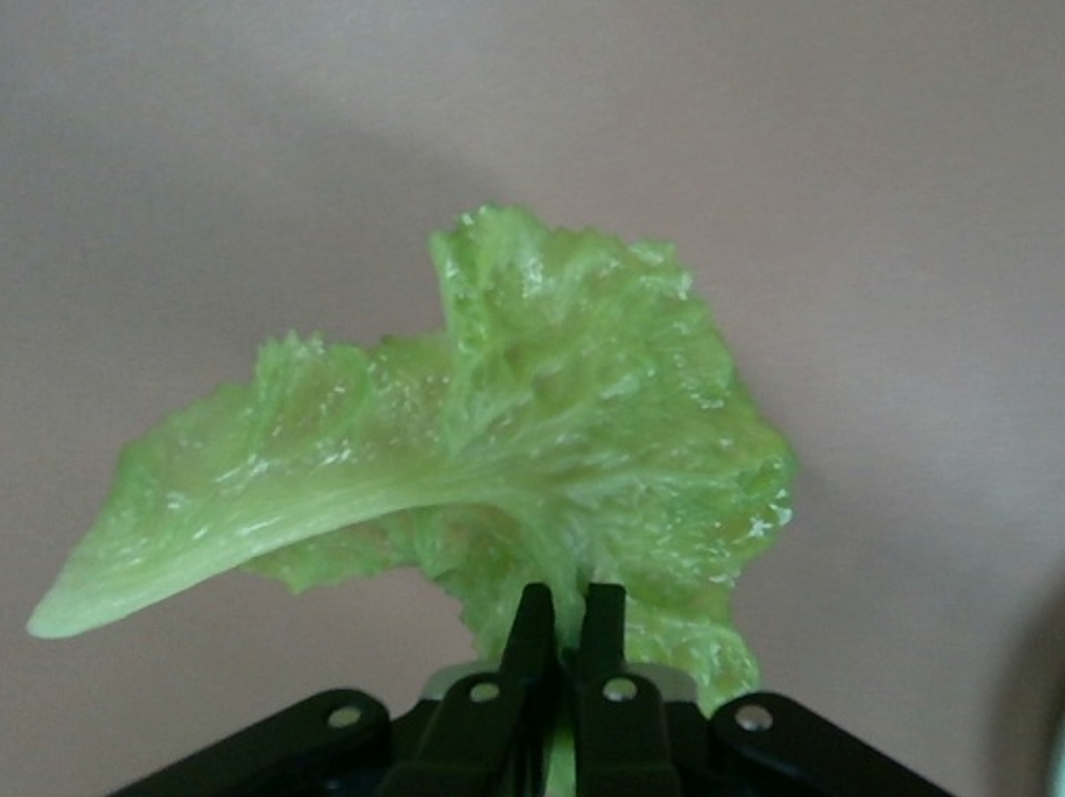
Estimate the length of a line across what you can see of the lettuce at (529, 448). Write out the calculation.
Real size ≈ 12.5 cm
Edges: (181, 411), (791, 476)
Size in the image = √((791 - 181)² + (476 - 411)²) = 613 px
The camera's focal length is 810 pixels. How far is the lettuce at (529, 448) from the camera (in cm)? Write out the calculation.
Distance from the camera = focal length × real size / size in the image = 810 × 12.5 / 613 = 16.5 cm
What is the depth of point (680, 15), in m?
0.26
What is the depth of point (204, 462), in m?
0.14
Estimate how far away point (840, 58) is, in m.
0.26
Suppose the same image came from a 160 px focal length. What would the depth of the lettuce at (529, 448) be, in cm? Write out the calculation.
Distance from the camera = focal length × real size / size in the image = 160 × 12.5 / 613 = 3.3 cm
